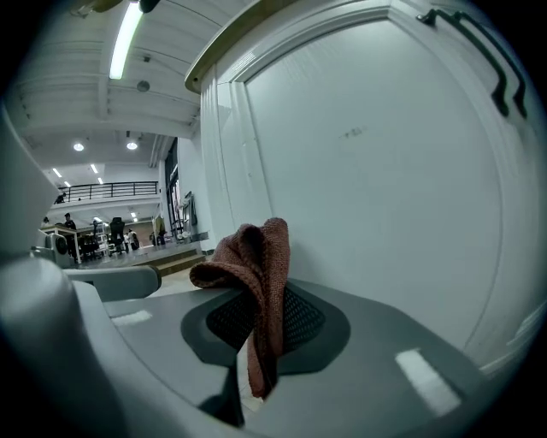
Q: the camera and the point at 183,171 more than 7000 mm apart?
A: No
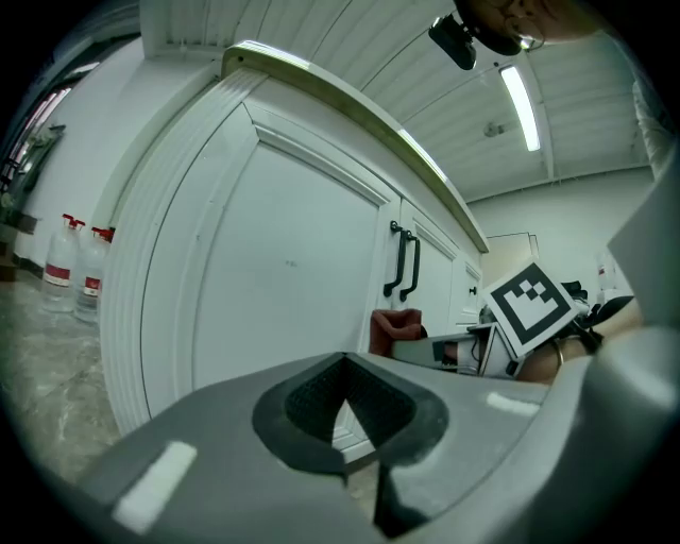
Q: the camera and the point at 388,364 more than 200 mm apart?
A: No
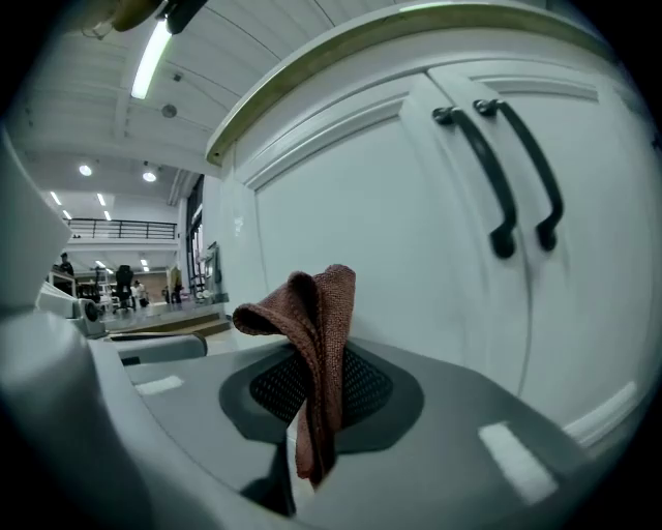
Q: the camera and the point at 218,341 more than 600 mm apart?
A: Yes
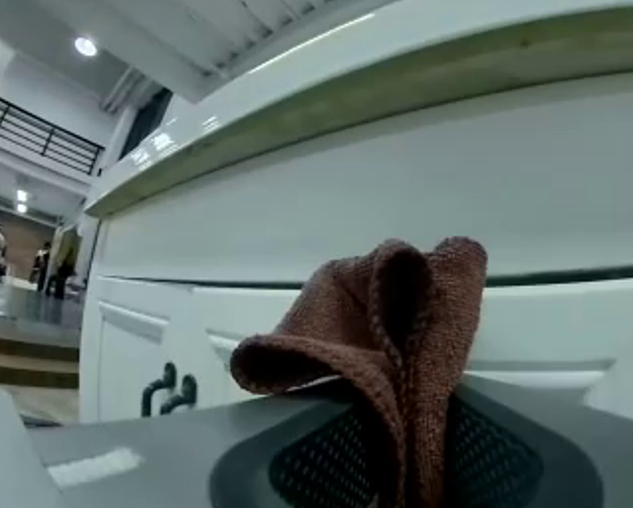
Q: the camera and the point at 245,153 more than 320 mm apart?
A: No
